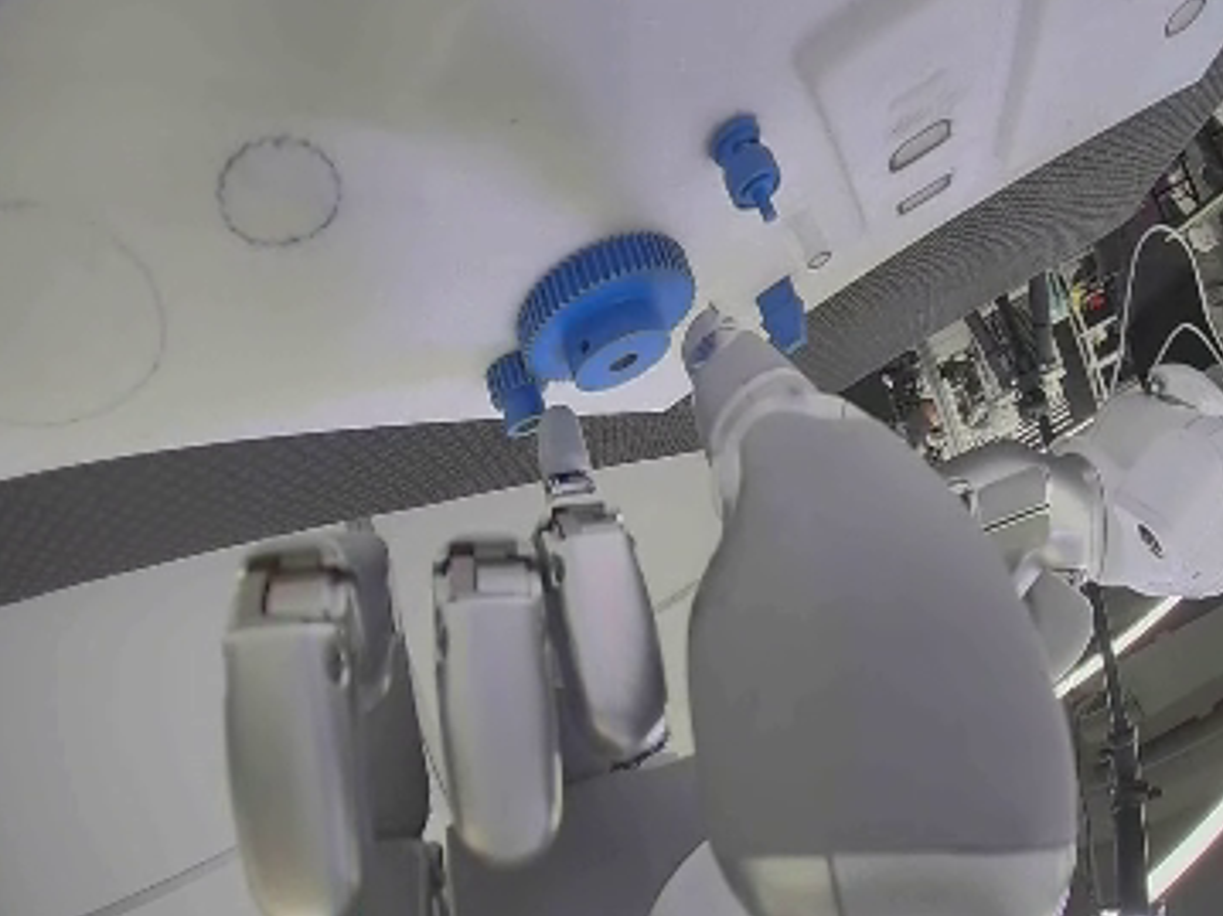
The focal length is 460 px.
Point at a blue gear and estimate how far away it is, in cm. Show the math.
Location: (604, 314)
Edges: (527, 353), (688, 272)
Span in the image = √((688 - 527)² + (353 - 272)²) = 180 px
Actual span ≈ 5.7 cm
Depth = focal length × actual span / span in the image = 460 × 5.7 / 180 = 14.6 cm
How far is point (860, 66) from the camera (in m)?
0.092
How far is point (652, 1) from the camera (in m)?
0.066
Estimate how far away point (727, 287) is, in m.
0.195
